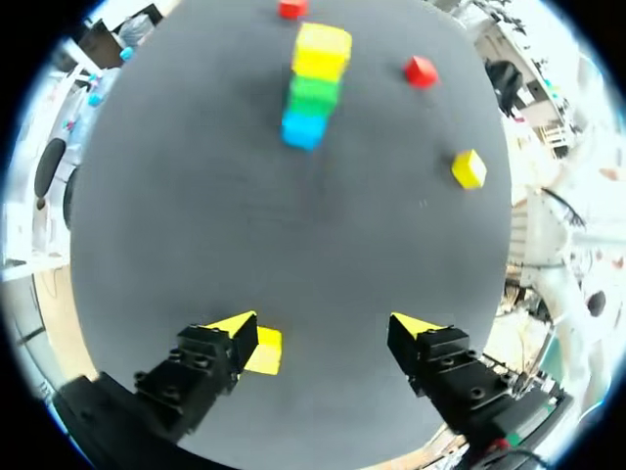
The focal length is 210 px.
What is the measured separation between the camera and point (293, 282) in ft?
0.579

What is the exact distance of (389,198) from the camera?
0.190 m

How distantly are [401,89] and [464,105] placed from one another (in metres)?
0.128

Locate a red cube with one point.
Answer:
(423,70)

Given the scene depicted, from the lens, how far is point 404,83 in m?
0.190

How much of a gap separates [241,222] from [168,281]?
95 mm

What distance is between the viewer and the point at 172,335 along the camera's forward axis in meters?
0.154

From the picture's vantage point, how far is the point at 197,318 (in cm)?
15.9

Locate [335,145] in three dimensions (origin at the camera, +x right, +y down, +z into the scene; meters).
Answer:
(0.013, -0.088, 0.178)

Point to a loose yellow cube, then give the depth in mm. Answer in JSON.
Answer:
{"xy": [468, 167], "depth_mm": 180}

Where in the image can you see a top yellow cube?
[320,51]

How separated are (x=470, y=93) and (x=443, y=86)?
0.082 m

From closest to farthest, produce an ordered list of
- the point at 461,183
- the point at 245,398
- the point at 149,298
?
1. the point at 149,298
2. the point at 245,398
3. the point at 461,183

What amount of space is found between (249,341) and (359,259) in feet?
0.393

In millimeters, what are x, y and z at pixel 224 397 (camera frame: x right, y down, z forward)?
(-113, 182, 166)

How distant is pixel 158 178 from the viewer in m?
0.147

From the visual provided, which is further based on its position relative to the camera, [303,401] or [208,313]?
[303,401]

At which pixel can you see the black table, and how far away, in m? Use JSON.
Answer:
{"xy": [195, 215], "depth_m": 0.157}

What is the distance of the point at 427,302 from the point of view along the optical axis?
0.205 meters

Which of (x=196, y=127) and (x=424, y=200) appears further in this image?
(x=424, y=200)

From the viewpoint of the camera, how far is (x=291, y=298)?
17.7cm
